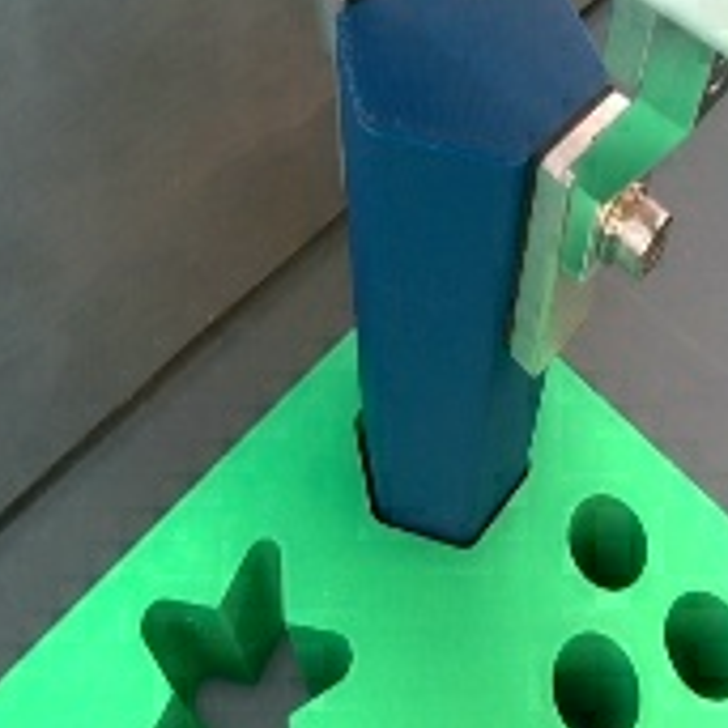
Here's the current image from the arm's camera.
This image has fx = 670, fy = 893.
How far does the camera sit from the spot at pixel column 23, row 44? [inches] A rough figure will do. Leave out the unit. 10
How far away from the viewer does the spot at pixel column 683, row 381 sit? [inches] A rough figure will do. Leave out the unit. 10
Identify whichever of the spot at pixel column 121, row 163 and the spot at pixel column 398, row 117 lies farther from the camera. spot at pixel column 121, row 163
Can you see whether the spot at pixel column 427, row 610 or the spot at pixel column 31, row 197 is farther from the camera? spot at pixel column 31, row 197
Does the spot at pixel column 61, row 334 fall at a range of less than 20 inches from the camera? Yes
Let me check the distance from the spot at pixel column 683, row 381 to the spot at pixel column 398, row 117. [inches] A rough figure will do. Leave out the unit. 8
